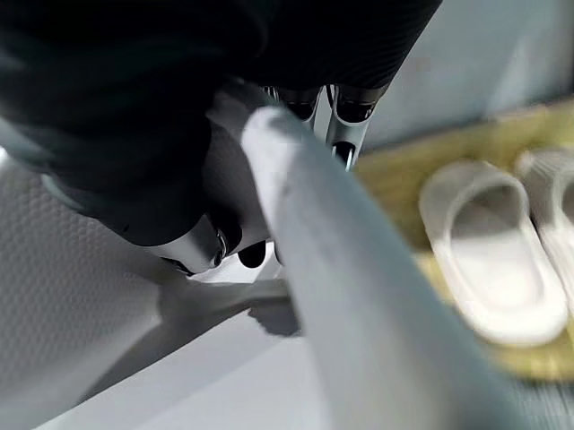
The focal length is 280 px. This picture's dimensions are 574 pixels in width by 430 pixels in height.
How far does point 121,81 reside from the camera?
0.047m

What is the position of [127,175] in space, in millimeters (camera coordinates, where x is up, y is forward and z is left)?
(12, 61, 31)

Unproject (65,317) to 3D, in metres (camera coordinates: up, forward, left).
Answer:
(-0.030, 0.097, 0.071)

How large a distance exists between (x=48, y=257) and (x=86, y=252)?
0.010 meters

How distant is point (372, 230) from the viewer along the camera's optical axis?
2.14 inches

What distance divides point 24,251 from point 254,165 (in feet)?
0.247

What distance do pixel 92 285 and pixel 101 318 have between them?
14 millimetres

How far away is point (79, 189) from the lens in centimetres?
6.3

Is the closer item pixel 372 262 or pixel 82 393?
pixel 372 262

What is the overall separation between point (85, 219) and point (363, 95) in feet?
0.338

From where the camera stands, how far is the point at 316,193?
2.26 inches

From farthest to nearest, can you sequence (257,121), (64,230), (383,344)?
(64,230)
(257,121)
(383,344)

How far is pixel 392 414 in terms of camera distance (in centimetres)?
4.3

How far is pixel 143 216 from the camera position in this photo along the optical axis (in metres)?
0.073

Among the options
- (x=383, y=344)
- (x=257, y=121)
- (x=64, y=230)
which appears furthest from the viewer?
(x=64, y=230)

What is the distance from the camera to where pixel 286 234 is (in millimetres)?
61

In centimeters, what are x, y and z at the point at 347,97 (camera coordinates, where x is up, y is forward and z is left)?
(4.8, 10.3, -2.7)

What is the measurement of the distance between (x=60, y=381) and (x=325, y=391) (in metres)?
0.094

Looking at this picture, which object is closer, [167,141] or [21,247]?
[167,141]

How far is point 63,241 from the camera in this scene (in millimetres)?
91

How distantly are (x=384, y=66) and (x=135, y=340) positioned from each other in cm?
13.4

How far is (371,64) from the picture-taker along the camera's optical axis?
0.255 ft

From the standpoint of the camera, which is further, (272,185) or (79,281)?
(79,281)
